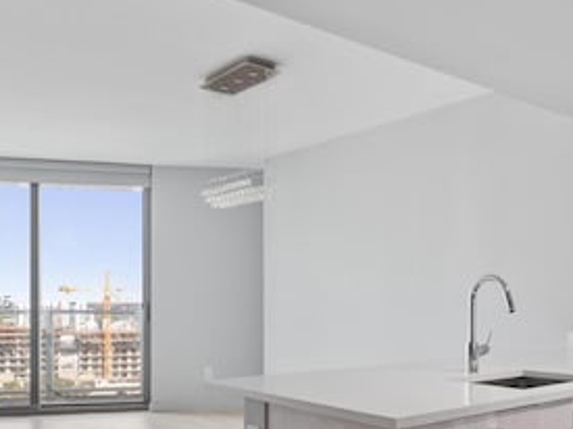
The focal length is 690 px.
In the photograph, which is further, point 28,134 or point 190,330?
point 190,330

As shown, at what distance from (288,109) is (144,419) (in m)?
3.48

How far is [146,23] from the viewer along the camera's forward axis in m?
3.70

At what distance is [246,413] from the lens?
223 cm

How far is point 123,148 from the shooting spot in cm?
689

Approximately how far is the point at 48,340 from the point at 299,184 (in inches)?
122

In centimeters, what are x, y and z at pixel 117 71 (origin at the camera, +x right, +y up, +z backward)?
(-97, 82, -451)

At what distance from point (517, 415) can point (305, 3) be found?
166 centimetres

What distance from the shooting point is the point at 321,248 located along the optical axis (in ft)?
20.6

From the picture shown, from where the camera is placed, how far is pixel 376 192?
5.62 metres

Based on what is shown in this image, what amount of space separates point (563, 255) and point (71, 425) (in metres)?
4.79

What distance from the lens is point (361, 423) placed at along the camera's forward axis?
1.75 metres

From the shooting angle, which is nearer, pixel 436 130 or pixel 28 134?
pixel 436 130

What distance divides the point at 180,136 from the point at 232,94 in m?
1.57

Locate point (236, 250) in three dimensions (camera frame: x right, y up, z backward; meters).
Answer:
(-0.52, -0.42, -7.80)

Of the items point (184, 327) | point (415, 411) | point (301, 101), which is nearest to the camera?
point (415, 411)

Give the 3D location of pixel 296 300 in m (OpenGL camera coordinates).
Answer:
(0.11, -0.82, -6.56)

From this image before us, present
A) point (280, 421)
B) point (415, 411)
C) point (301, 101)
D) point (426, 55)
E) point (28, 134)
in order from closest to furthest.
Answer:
point (415, 411)
point (280, 421)
point (426, 55)
point (301, 101)
point (28, 134)

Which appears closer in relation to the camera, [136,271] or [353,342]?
[353,342]

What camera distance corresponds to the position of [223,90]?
471 centimetres

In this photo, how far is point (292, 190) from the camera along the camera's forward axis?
22.1 feet

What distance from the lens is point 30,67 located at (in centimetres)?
452

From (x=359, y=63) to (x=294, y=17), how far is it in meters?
1.38
